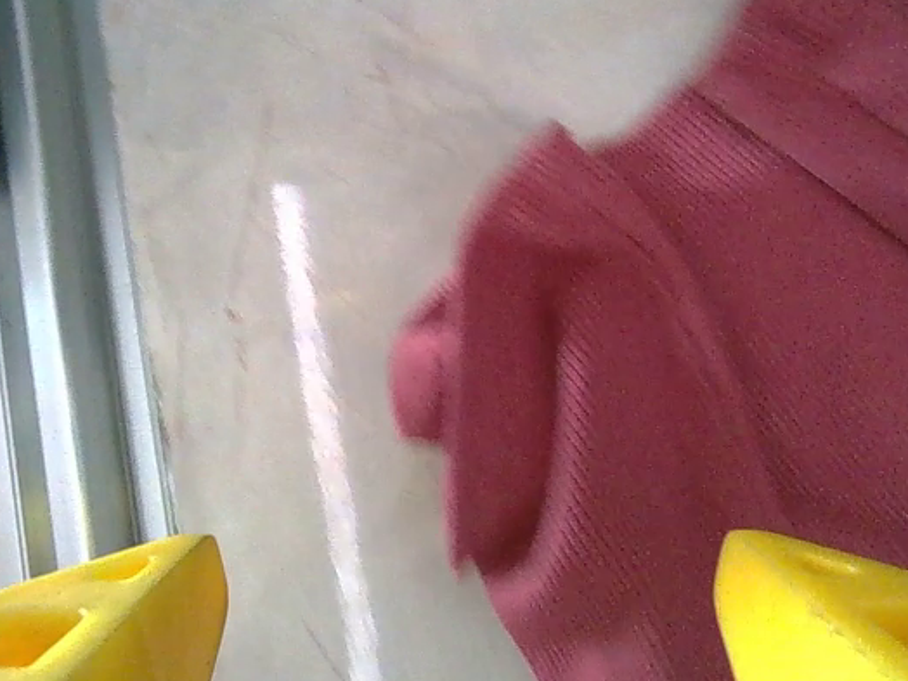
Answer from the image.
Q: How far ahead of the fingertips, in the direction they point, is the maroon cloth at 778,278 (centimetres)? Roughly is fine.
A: 6 cm
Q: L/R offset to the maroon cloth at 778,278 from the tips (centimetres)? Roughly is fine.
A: Right: 6 cm
